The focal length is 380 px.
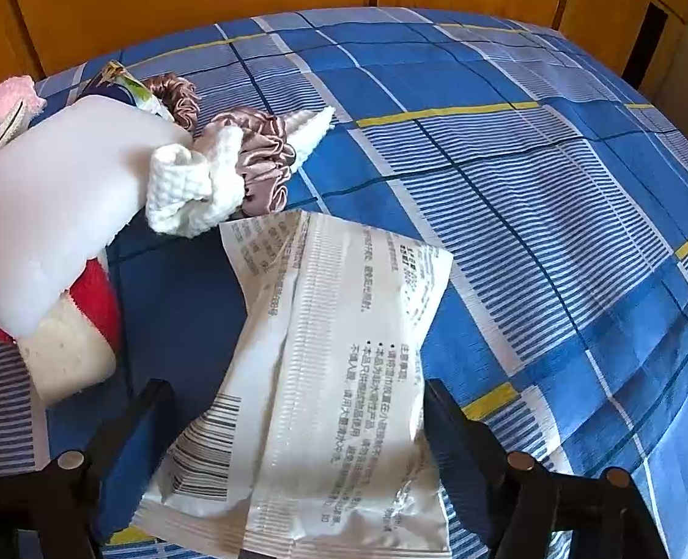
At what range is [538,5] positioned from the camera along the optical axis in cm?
43.0

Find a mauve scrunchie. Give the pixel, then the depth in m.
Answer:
[265, 158], 0.121 m

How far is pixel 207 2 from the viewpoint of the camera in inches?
11.37

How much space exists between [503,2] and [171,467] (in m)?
0.639

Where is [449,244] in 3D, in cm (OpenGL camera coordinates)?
(4.6, 1.5, -16.1)

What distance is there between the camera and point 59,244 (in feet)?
0.267

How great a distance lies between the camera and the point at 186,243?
147 mm

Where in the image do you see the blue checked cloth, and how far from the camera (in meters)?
(547,219), 0.176 meters

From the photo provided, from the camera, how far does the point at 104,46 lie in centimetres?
27.0

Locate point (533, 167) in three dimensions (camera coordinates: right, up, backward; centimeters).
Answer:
(11.7, 6.6, -20.0)

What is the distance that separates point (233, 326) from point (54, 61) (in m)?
0.369

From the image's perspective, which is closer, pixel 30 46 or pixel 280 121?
pixel 280 121

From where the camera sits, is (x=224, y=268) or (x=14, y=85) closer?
(x=224, y=268)

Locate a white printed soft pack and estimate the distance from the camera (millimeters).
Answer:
(320, 403), 87 millimeters

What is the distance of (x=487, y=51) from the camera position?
29.7cm

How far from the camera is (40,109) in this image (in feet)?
0.630

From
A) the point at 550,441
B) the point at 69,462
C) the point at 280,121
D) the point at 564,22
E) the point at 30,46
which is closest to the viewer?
the point at 69,462

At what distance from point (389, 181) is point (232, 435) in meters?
0.137

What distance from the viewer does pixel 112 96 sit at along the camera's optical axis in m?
0.149

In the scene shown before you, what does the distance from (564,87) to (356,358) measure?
35.2 cm
